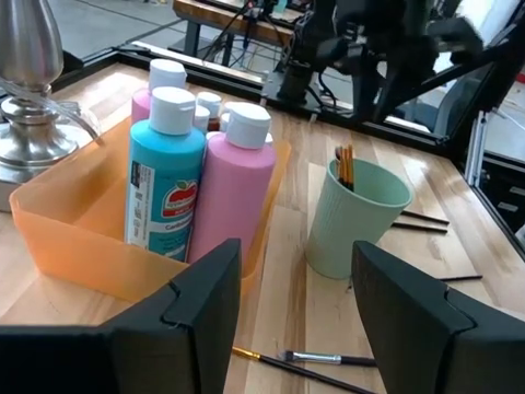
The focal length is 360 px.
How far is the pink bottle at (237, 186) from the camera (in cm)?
24.7
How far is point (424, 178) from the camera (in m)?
0.64
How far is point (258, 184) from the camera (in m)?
0.24
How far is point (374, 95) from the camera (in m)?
0.41
